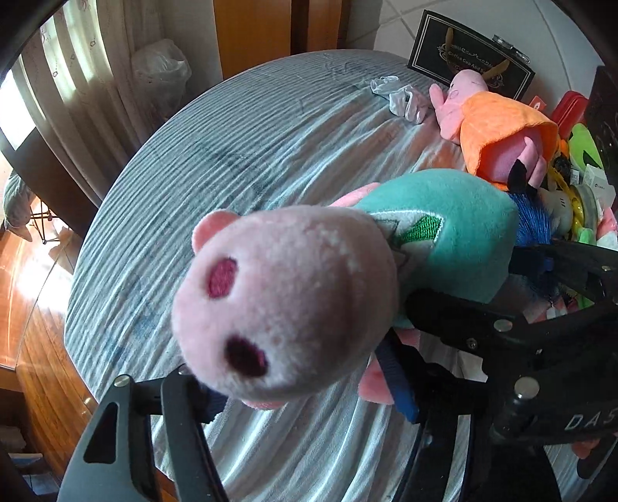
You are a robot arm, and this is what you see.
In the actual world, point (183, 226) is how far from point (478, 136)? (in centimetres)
27.7 cm.
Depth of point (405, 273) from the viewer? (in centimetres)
8.9 cm.
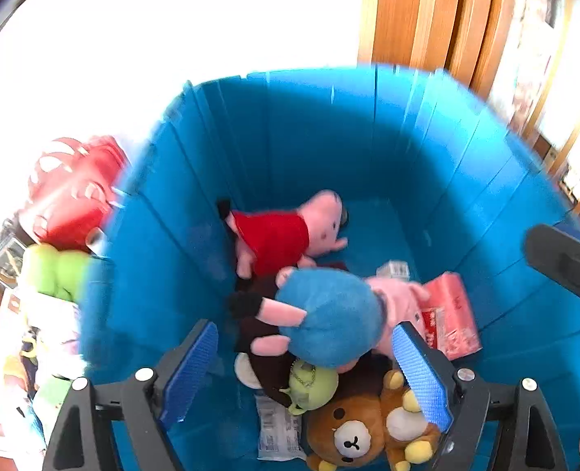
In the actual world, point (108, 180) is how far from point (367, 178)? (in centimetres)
50.6 cm.
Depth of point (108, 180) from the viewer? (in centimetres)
38.3 cm.
